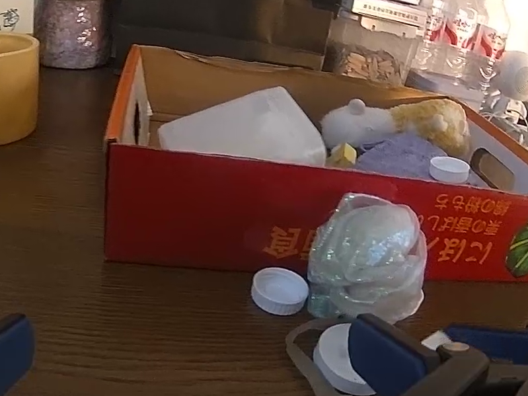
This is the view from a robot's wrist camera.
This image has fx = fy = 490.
Measured against the red cardboard box seen at column 193, row 210, does the plush toy seen at column 439, row 120 sit left or right in the frame? Return JSON. -> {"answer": "right"}
Going by the photo, to move the white lid seen at column 278, row 291 to where the red cardboard box seen at column 193, row 210 is, would you go right or left? Return JSON. -> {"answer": "left"}
Within the camera frame, is the white lid seen at column 278, row 291 situated up or down from the plush toy seen at column 439, row 120? Return JSON. -> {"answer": "down"}
Up or down in the image: which way must the white lid seen at column 278, row 291 move to reach the white plastic container seen at column 267, row 126? Return JSON. -> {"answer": "up"}
